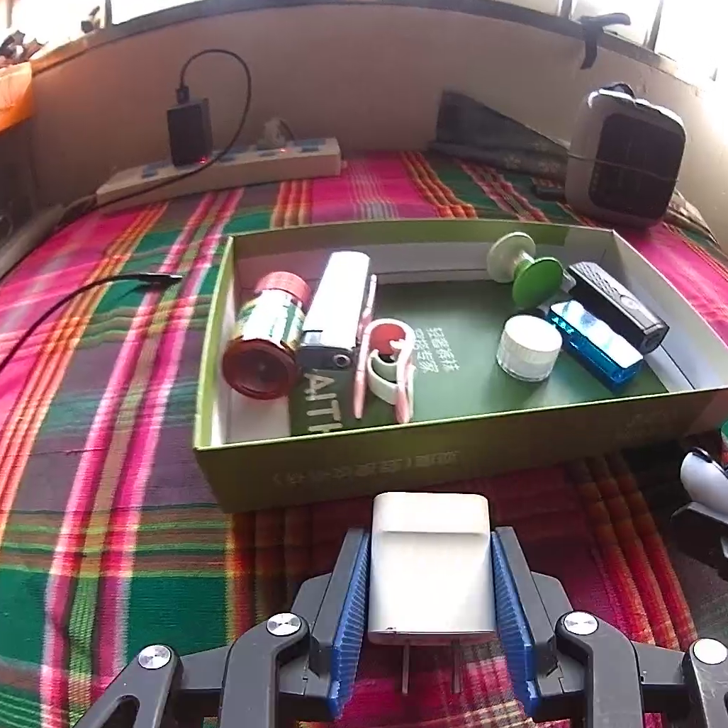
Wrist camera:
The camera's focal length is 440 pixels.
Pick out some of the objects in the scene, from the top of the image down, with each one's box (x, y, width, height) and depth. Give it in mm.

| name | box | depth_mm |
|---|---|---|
| black rectangular device | [167, 99, 46, 68] | 297 |
| white power strip | [96, 138, 246, 73] | 346 |
| green suction cup hook | [487, 232, 77, 78] | 229 |
| white lighter | [297, 251, 73, 119] | 163 |
| black rectangular device | [567, 262, 101, 92] | 218 |
| red-lidded jar | [221, 271, 90, 129] | 158 |
| white round container | [496, 315, 66, 68] | 184 |
| pink scissors | [354, 318, 61, 106] | 173 |

